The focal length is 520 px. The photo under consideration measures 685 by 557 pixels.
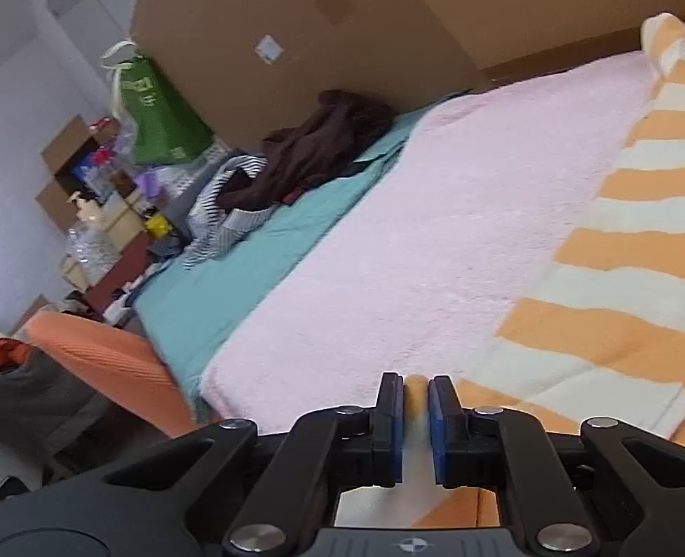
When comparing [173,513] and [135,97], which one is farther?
[135,97]

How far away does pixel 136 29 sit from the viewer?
3.888 ft

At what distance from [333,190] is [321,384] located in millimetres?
385

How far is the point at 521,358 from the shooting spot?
0.703 feet

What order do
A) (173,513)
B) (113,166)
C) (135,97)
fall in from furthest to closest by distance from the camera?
(113,166) > (135,97) > (173,513)

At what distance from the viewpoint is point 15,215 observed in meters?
2.278

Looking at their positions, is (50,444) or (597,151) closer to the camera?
(597,151)

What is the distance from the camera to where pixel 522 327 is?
229 millimetres

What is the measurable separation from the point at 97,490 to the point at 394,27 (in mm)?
658

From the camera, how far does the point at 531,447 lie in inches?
3.23

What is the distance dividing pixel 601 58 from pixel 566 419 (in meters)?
0.404

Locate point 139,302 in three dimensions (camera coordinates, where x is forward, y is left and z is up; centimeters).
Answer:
(108.7, 45.0, -5.4)

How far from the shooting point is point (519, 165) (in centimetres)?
36.7

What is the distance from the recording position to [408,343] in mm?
300

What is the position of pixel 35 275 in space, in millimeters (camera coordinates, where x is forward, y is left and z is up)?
(2336, 1588, 6)

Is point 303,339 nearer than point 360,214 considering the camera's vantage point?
Yes

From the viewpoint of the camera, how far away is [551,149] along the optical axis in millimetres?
351

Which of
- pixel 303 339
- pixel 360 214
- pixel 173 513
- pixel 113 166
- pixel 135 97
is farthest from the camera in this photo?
pixel 113 166

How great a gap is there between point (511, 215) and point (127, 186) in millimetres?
1592

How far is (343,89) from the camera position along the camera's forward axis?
2.652 feet

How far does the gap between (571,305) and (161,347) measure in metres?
0.642

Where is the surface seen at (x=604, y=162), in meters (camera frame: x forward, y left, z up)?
(0.295, -0.166, 0.075)

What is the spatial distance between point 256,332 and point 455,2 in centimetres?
39.7
